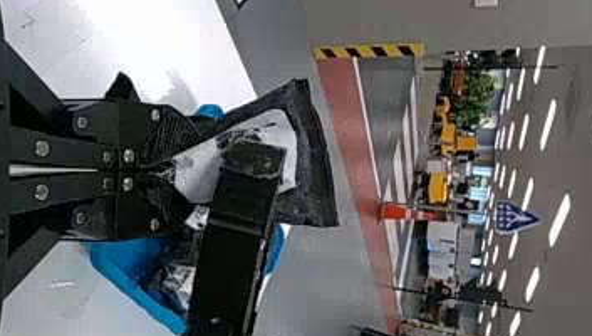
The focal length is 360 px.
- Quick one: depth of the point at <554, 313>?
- approx. 5.24 m
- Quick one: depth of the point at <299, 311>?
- approx. 3.02 m
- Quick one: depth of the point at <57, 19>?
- approx. 0.36 m
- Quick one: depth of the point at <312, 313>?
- approx. 3.29 m
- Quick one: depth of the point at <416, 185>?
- approx. 8.90 m
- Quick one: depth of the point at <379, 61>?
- approx. 4.80 m
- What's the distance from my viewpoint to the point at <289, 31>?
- approx. 2.37 m
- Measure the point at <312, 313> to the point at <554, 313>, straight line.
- approx. 4.32 m
